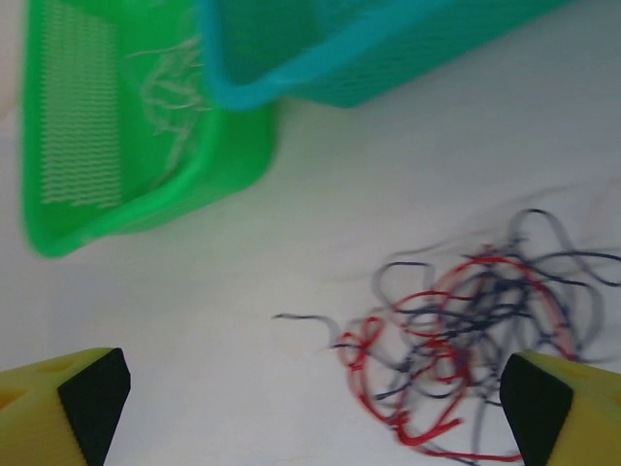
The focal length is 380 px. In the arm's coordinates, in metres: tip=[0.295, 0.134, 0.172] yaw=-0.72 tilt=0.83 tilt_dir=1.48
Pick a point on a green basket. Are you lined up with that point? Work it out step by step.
Green basket: pixel (119, 160)
Where the gripper would land if lowered vertically: (456, 328)
Error right in the image: about -0.341 m
Error up in the image: about 0.164 m
Image right, in the arm's axes = (cos(yaw), sin(yaw)) = (cos(-0.72), sin(-0.72)) = (0.752, -0.659)
Image up, in the arm's axes = (-sin(yaw), cos(yaw)) = (0.659, 0.752)
Move = error right * image right + error up * image up = -0.341 * (0.752, -0.659) + 0.164 * (0.659, 0.752) = (-0.148, 0.348) m
Goal = tip + move = (0.295, 0.134) + (-0.148, 0.348) = (0.147, 0.482) m
Length of the move = sqrt((-0.148)^2 + 0.348^2) = 0.378 m
Lined up (within 0.02 m)? 0.378 >= 0.02, so no
